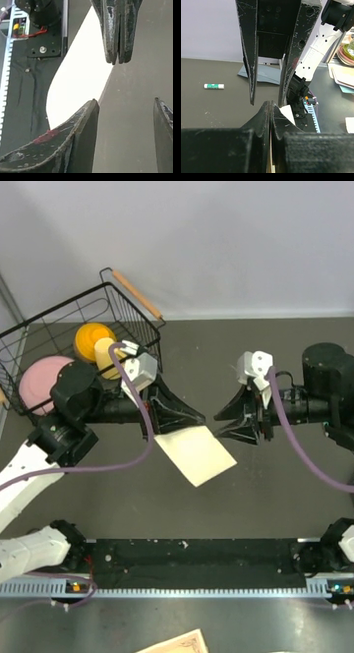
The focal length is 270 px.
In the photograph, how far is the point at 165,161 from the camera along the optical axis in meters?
0.100

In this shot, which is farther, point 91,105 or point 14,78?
point 14,78

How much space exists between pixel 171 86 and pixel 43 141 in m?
0.448

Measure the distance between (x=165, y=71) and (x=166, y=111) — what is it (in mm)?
417

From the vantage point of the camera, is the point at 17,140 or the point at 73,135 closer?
the point at 73,135

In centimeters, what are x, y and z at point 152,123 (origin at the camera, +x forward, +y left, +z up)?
(48.4, -12.1, -6.9)

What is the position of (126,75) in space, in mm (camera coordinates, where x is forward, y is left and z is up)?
(527, -80, 21)

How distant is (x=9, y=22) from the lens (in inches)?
24.34

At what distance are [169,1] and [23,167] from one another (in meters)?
0.589

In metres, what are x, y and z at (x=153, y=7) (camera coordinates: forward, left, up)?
(0.577, -0.150, 0.179)

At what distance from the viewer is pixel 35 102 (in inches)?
21.03

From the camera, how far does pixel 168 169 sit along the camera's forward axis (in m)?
0.093

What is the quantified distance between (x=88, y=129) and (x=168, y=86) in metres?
0.420

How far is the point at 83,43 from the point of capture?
7.38 inches

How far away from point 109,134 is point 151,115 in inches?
3.35

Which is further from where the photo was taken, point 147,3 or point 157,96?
point 147,3

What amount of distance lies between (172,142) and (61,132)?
4.0cm

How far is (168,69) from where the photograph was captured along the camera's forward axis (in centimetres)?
51.7

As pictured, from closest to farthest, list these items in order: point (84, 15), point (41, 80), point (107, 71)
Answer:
point (107, 71) → point (41, 80) → point (84, 15)

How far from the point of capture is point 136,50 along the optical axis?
0.544 meters

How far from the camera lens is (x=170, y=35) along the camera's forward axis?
54.4cm

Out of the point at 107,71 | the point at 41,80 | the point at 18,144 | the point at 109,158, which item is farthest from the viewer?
the point at 41,80

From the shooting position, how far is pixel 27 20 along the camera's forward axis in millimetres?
612
